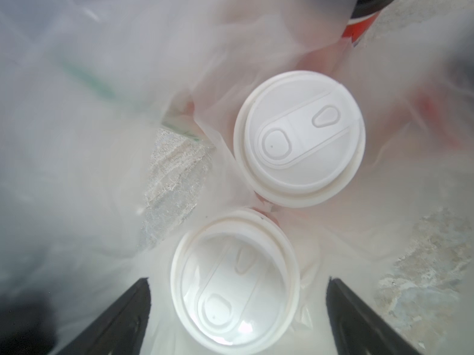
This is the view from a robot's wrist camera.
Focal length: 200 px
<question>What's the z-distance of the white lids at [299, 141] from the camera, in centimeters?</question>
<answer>Roughly 13.7 cm.</answer>
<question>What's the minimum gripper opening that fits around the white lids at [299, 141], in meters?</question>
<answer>Roughly 0.089 m.</answer>
